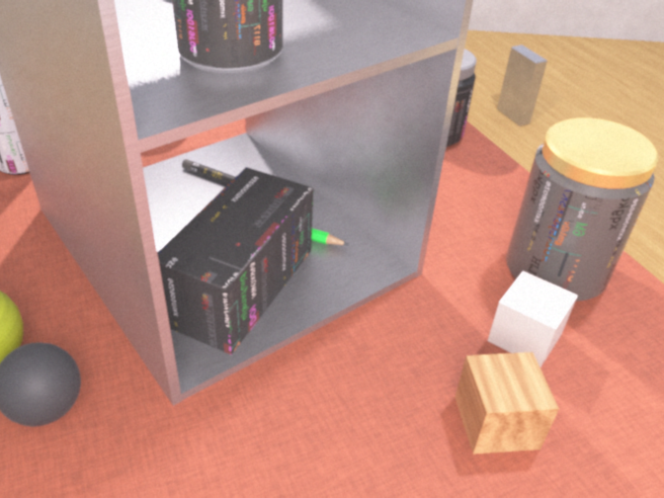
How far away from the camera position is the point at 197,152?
70.7cm

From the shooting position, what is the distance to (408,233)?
1.861 ft

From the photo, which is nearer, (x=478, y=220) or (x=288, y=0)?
(x=288, y=0)

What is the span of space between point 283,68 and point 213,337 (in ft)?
0.686

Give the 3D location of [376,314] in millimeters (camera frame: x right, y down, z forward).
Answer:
(37, 55, 546)

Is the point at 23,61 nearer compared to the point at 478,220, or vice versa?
the point at 23,61

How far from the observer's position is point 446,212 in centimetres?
65.7

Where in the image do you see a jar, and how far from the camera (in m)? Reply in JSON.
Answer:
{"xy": [581, 205], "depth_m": 0.501}

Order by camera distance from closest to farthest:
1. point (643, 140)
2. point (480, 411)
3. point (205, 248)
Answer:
point (480, 411), point (205, 248), point (643, 140)

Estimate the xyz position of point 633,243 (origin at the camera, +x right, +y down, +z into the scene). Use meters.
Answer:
(0.867, -0.016, 1.935)

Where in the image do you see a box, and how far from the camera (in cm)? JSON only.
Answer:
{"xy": [235, 257], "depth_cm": 47.4}

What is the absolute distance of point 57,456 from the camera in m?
0.431

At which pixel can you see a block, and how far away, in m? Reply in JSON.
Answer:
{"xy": [532, 316], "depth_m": 0.492}

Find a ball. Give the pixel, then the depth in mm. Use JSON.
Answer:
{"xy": [37, 384], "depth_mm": 415}

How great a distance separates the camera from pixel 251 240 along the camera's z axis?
489mm

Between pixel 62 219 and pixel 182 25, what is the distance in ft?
0.825

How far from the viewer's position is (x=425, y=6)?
45.4cm

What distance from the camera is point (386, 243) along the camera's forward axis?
0.599 meters

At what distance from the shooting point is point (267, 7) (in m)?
0.371

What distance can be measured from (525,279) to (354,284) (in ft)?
0.453

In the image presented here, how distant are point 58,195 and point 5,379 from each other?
0.556ft
